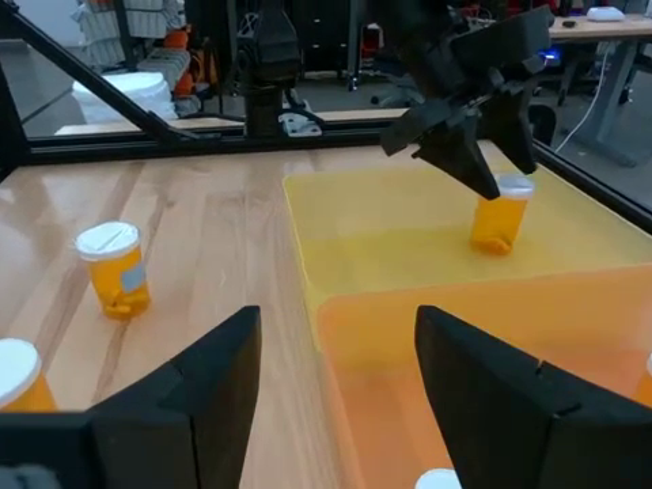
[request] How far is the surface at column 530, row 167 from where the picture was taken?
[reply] Approx. 42.0 cm.
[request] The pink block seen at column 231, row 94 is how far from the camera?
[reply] Not in this picture.
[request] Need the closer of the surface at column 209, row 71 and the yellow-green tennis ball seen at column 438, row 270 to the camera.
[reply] Can't see any yellow-green tennis ball.
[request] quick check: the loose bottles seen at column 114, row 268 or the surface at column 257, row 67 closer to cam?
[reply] The loose bottles seen at column 114, row 268.
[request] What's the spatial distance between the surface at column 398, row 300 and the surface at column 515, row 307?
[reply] Approx. 8.1 cm.
